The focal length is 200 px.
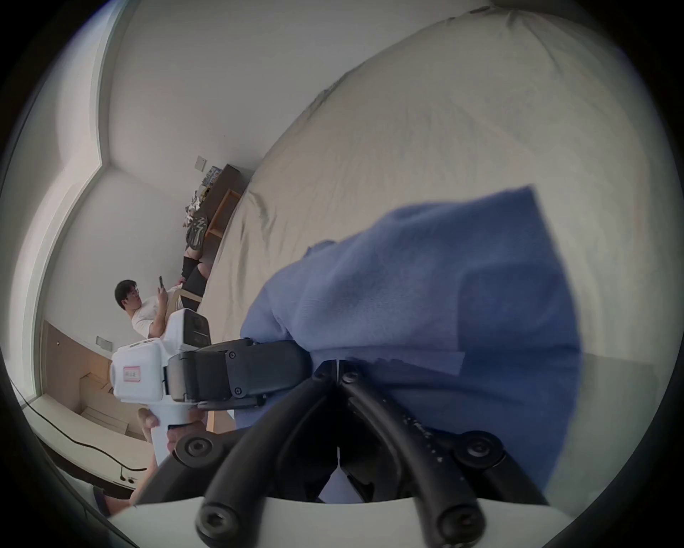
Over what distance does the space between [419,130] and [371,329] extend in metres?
0.221

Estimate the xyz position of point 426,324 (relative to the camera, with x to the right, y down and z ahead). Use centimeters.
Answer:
(4.2, 2.4, 9.2)

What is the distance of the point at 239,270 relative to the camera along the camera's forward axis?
46.2 cm

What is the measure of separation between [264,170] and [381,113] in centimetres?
89.2

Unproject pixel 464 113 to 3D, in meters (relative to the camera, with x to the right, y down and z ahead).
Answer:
(0.128, -0.169, 0.142)

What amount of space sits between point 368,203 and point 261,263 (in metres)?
0.248

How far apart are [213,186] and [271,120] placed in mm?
702

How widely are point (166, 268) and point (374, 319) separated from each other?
93.67 inches

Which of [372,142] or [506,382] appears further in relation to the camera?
[372,142]

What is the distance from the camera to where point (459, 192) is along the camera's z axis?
0.128 metres

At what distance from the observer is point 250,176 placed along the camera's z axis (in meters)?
1.591

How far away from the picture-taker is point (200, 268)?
1.231 metres

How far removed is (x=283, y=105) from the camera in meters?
1.003

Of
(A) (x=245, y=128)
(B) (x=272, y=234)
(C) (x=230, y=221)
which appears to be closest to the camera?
(B) (x=272, y=234)

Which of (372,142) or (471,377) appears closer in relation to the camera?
(471,377)

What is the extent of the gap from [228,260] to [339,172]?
0.540 metres

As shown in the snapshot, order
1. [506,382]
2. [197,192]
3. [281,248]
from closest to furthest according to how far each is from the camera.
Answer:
1. [506,382]
2. [281,248]
3. [197,192]

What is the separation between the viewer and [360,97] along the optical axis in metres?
0.385

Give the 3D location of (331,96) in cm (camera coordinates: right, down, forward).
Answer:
(-4.8, -79.6, 67.4)

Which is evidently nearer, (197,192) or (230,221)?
(230,221)

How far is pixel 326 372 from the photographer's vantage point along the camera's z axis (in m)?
0.090

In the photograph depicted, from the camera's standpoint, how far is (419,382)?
0.096 m

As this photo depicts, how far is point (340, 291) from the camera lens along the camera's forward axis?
4.68 inches
